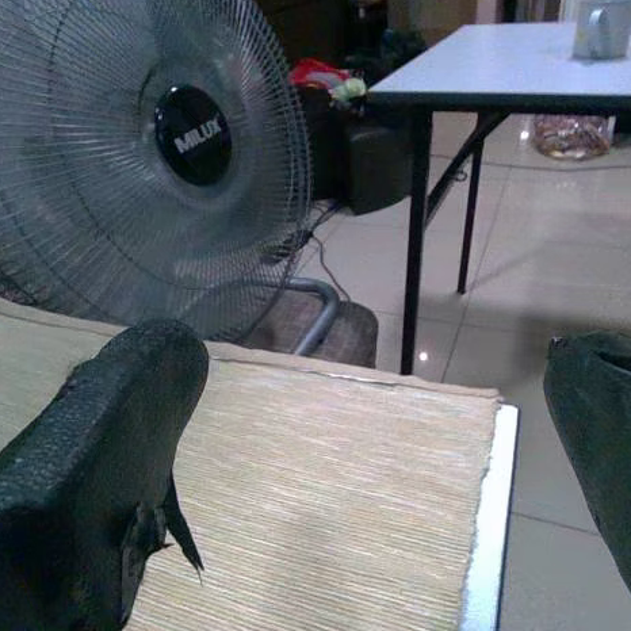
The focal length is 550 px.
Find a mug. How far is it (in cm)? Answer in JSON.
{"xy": [605, 15], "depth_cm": 75.5}
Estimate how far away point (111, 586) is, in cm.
6.7
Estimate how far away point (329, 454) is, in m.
0.23
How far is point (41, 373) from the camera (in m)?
0.28
